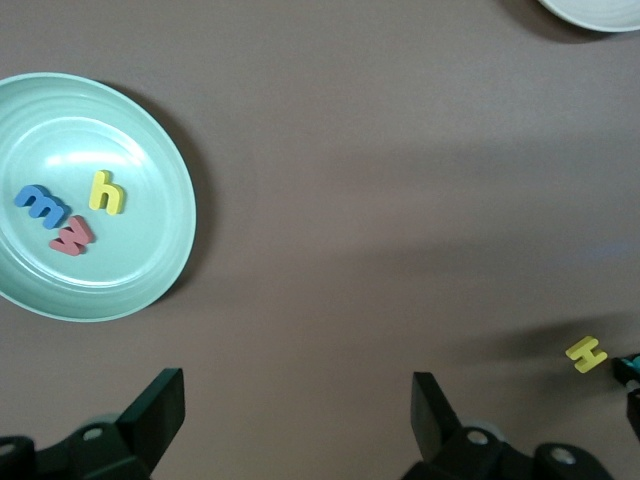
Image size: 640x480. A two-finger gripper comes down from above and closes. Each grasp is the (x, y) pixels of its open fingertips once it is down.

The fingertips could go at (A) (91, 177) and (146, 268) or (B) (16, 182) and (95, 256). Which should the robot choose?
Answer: B

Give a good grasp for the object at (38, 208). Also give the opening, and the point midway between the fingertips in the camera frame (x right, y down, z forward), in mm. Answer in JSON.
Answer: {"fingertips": [[25, 172], [88, 263]], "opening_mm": 89, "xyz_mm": [-228, -21, 330]}

